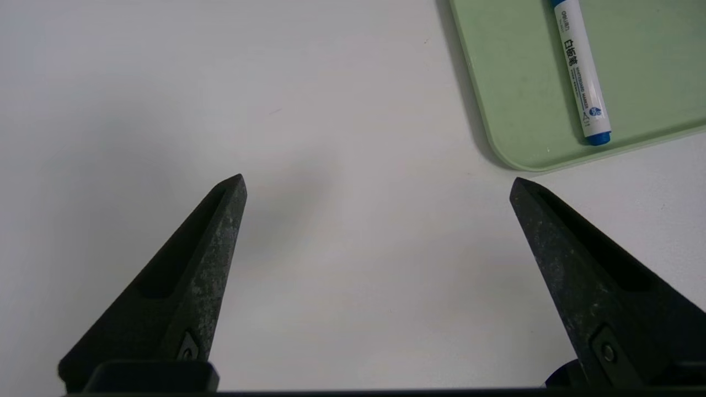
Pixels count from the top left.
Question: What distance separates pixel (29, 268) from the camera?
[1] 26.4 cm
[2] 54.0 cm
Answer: 1

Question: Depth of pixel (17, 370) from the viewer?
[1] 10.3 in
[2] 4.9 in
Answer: 1

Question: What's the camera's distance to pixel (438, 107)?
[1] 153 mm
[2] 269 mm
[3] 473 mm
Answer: 2

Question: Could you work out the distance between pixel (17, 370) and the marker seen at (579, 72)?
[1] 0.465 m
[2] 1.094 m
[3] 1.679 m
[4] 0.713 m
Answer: 1

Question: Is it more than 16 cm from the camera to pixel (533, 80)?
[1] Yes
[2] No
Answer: 1

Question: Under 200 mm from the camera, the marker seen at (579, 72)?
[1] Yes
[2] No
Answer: 2

